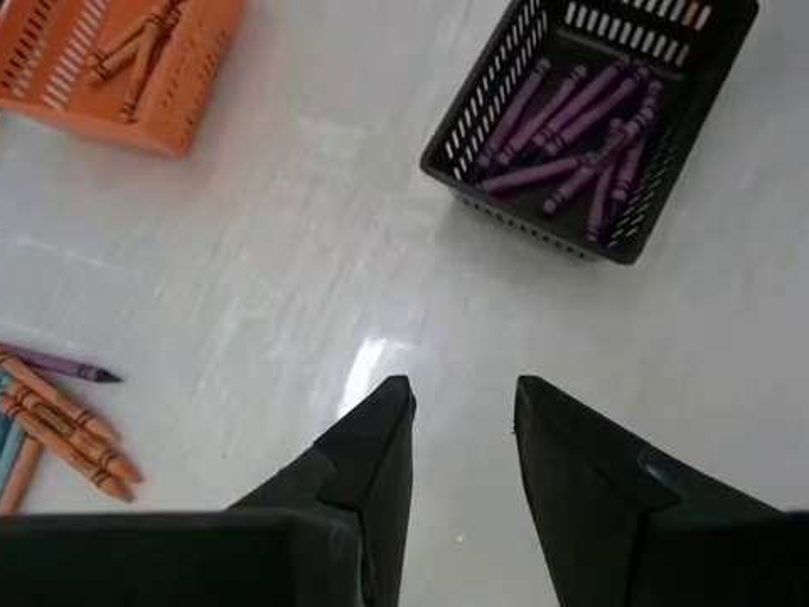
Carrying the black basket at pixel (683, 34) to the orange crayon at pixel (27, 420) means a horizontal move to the left in the frame.
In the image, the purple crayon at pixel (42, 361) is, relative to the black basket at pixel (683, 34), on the left.
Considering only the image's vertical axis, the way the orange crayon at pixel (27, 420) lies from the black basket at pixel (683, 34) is down.
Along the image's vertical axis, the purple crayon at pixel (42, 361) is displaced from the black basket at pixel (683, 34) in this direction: down.
